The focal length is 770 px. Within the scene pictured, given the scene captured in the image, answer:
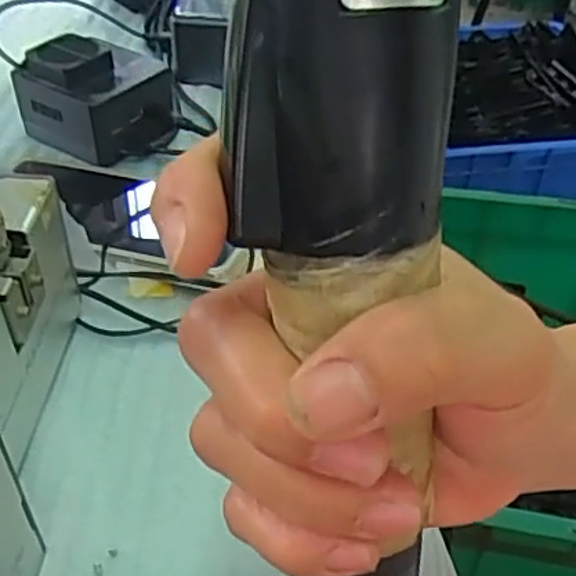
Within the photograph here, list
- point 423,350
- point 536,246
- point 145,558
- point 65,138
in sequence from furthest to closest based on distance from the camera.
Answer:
point 536,246, point 65,138, point 145,558, point 423,350

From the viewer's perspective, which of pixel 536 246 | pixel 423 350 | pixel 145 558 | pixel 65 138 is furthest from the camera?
pixel 536 246

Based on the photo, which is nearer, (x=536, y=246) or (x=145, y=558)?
(x=145, y=558)

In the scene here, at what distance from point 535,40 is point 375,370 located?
1619 mm

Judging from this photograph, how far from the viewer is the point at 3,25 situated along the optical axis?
58.3cm

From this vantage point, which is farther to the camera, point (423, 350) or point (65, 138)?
point (65, 138)

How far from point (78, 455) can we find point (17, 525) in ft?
0.212

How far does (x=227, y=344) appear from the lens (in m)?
0.170

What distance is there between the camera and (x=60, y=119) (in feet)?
1.662

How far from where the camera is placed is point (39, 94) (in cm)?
50.8

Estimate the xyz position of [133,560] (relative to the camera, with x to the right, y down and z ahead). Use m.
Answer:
(-0.061, 0.107, 0.291)

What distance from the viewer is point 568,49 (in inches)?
62.45

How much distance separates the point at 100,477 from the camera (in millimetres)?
319

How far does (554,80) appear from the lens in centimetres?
154.0

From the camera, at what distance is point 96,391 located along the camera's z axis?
35.4 centimetres

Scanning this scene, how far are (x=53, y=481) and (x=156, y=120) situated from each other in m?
0.284

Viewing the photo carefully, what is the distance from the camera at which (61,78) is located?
1.616ft

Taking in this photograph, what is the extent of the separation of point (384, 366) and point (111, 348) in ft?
0.845

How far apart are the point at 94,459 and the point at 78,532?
36 millimetres

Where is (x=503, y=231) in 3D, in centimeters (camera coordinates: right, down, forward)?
(26.2, -6.6, 94.5)

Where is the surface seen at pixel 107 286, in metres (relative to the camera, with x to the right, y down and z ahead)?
(-0.095, 0.000, 0.409)

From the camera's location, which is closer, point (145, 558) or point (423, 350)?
point (423, 350)

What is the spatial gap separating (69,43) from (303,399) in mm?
428
